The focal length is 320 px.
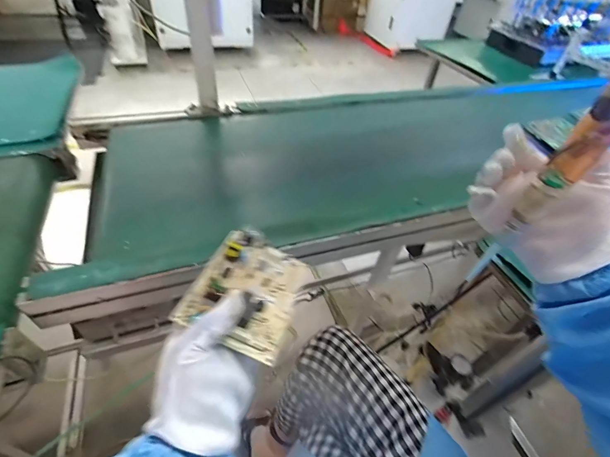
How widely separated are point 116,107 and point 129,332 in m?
2.034

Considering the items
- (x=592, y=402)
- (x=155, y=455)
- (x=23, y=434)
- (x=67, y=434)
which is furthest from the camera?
(x=23, y=434)

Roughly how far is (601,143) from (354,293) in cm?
109.0

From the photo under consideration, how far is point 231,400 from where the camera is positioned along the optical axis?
26.4 cm

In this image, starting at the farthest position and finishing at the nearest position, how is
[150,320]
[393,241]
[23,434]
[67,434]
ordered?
[23,434]
[67,434]
[393,241]
[150,320]

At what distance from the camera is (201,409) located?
0.237m

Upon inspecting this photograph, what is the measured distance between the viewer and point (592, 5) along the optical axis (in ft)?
4.355

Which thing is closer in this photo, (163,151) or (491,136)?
(163,151)

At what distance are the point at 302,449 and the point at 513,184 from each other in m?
0.482

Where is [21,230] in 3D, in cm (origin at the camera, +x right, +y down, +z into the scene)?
(-43.7, 0.4, 49.7)

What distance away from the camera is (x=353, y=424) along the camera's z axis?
48.7cm

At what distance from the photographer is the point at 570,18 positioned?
4.341 feet

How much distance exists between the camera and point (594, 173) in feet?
0.915

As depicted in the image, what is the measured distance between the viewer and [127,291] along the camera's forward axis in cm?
41.5

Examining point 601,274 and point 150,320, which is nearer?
point 601,274

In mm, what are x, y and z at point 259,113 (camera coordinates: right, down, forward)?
(-107, -273, 764)

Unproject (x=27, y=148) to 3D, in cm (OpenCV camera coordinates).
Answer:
(-54.3, -15.7, 63.1)

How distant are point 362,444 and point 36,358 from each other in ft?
1.482

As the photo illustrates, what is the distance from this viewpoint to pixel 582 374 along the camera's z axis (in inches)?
12.49

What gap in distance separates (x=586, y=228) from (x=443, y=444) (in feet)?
1.189

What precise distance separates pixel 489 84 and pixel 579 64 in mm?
265

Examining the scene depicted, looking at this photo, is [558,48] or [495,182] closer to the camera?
[495,182]

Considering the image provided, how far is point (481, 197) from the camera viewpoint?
307 mm
